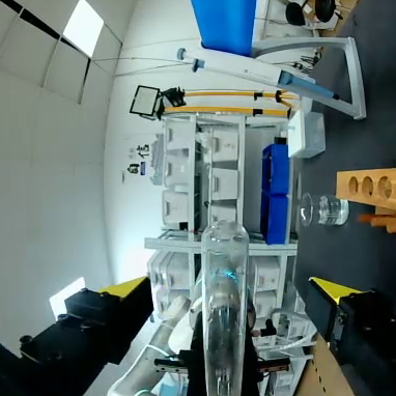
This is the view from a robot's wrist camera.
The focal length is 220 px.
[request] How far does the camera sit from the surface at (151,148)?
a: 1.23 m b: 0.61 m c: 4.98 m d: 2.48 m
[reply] d
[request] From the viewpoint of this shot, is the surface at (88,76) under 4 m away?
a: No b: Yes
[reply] b
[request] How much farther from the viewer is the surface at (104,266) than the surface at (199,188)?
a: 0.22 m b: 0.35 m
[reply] b
